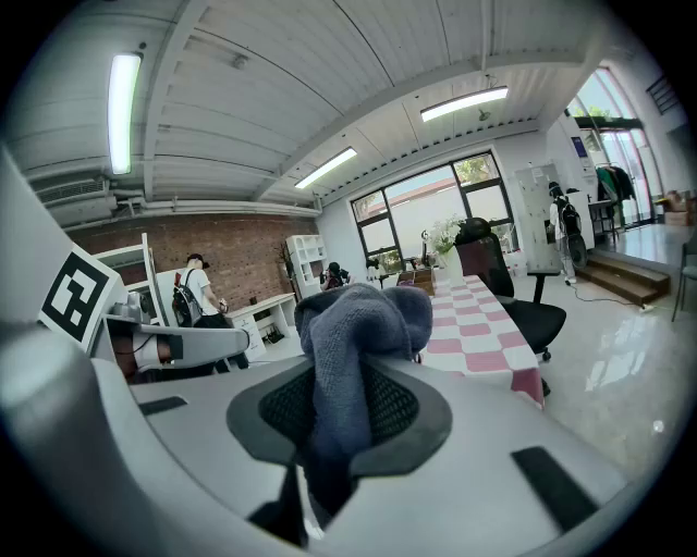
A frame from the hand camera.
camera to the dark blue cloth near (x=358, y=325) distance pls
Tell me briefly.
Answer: The dark blue cloth near (x=358, y=325) sits about 0.091 metres away.
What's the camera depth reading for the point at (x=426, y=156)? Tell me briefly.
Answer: About 2.766 metres.
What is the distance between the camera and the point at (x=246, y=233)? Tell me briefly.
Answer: It's roughly 2.932 metres from the lens.
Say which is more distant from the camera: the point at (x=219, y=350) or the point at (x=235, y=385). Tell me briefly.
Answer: The more distant is the point at (x=219, y=350).
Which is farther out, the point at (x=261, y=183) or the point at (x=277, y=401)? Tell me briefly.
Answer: The point at (x=261, y=183) lies farther out.
